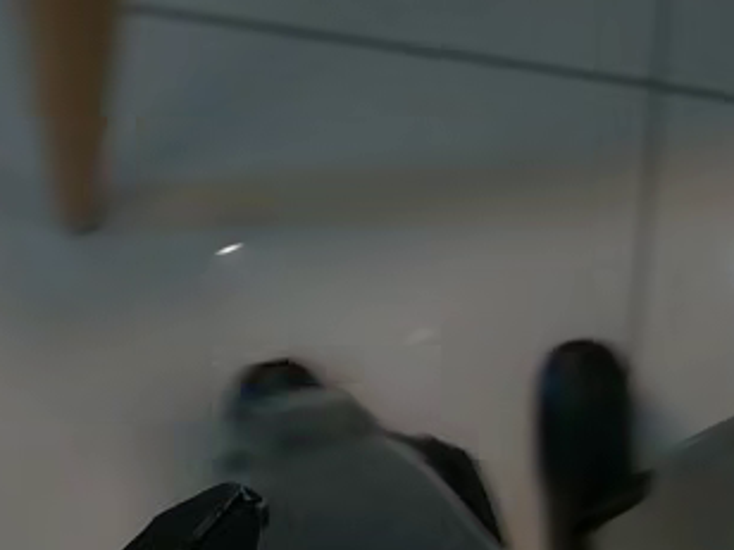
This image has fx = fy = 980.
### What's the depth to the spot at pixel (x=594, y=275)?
0.666 m from the camera.

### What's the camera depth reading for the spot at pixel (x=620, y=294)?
Depth: 0.670 m.

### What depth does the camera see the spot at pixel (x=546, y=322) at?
Depth: 0.659 m.

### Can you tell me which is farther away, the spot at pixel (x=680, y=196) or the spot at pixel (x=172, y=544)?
The spot at pixel (x=680, y=196) is further.

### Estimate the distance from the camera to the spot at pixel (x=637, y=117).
Close to 0.681 m.

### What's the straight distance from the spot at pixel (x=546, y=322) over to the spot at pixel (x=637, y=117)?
That's roughly 0.158 m.

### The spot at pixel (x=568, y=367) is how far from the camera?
About 0.618 m from the camera.

